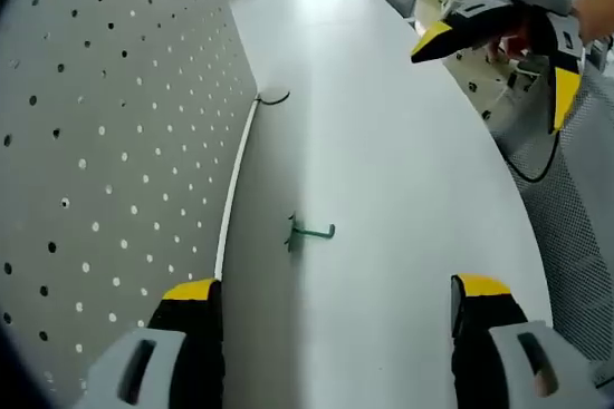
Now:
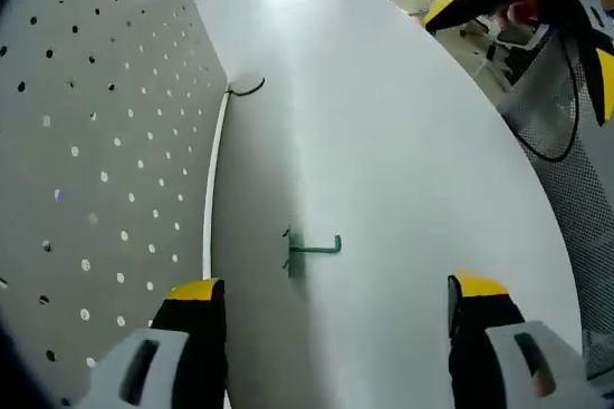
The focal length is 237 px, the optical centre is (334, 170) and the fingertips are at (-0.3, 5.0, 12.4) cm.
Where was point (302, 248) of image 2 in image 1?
[303, 230]
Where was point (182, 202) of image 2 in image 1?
[204, 204]
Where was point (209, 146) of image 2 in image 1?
[235, 149]
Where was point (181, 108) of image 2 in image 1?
[206, 109]
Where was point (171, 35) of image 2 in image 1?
[205, 37]
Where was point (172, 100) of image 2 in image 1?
[200, 101]
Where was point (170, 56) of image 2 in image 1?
[203, 59]
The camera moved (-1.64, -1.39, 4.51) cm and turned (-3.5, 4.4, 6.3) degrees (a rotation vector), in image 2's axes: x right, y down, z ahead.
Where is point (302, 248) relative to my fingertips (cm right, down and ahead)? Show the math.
Same point in image 1: (303, 230)
Lens distortion: small
With the camera's turn undone = (303, 230) rotated by (3.5, -4.4, -6.3) degrees = (291, 219)
Parallax in y = 219 - 248 = -29 px
Pixels from centre = 219 - 170 = 49 px
Depth = (focal length · move down - pixels from centre · move ahead) / parallax = (237 · (-1.39) - 49 · 4.51) / (-29) = (-329.43 - 220.99) / (-29) = -550.42 / (-29) = 19.0 cm
Right of the camera ≈ -2.7 cm
Down from the camera ≈ 6.5 cm
Offset = (right, down, depth) - fingertips = (-2.7, 6.5, 19.0) - (-0.3, 5.0, 12.4) = (-2.4, 1.5, 6.6) cm
Would closing now pinch that exact spot? no
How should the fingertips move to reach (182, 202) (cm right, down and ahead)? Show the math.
Same point in image 1: (204, 204)
Lens distortion: too large to triangulate
Depth ≈ 16.8 cm
Right of the camera ≈ -12.8 cm
Down from the camera ≈ 2.6 cm
Offset = (right, down, depth) - fingertips = (-12.8, 2.6, 16.8) - (-0.3, 5.0, 12.4) = (-12.5, -2.4, 4.4) cm
Would closing now pinch that exact spot? no
